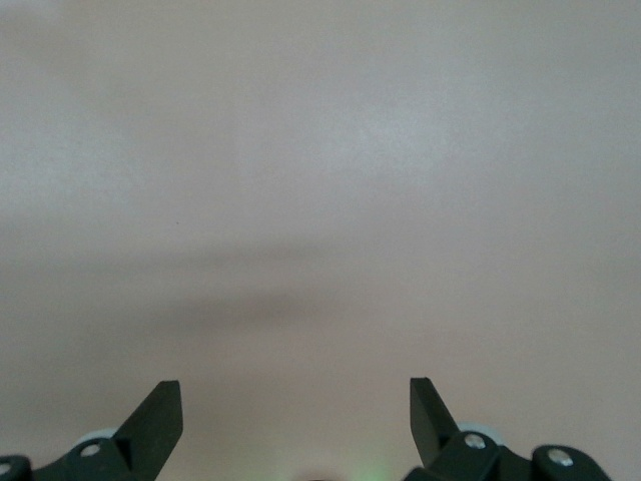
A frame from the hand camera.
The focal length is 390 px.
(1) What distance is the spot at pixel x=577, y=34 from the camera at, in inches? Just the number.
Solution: 23.2
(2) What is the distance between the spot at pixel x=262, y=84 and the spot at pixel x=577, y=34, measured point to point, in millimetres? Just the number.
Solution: 490
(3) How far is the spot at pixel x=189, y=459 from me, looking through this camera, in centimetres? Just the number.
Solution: 70.8
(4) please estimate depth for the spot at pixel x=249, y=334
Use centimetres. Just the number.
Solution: 67.0
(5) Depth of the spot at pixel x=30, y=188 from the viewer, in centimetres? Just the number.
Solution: 63.5
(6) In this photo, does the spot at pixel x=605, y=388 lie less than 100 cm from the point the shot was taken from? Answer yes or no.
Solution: yes
